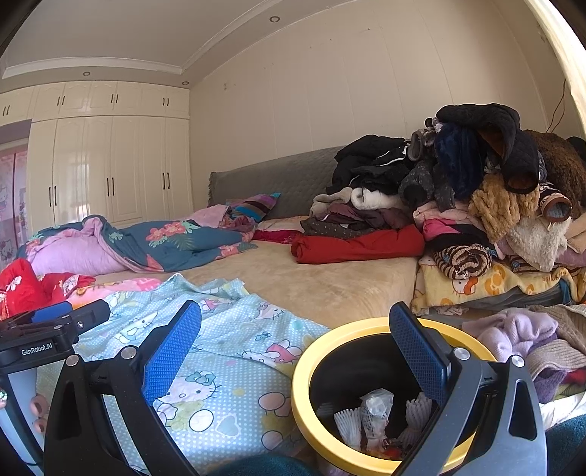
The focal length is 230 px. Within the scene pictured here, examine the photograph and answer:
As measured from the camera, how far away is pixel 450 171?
0.663m

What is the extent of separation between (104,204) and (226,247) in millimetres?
2160

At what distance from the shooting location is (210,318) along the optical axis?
43.5cm

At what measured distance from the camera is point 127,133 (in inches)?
86.04

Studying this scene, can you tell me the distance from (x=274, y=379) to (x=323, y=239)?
0.658 meters

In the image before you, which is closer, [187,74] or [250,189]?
[250,189]

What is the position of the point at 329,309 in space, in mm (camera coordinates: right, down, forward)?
(80, 156, 488)

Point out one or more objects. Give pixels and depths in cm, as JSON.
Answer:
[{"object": "bed", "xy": [316, 282], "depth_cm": 67.1}, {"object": "yellow-rimmed bin", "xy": [308, 366], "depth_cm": 25.4}]

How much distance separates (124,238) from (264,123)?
5.588ft

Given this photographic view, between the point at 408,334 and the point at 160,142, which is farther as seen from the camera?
the point at 160,142

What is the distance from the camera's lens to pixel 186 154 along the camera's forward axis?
9.683ft

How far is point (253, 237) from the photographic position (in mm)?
1533

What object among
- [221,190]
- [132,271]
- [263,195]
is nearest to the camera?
[132,271]

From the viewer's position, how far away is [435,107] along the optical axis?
121.5cm

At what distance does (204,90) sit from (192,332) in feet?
11.423

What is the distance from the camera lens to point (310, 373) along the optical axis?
24.6 cm

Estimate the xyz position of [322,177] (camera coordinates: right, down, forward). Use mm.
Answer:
(212, -427, 1607)

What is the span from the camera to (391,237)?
2.680 feet
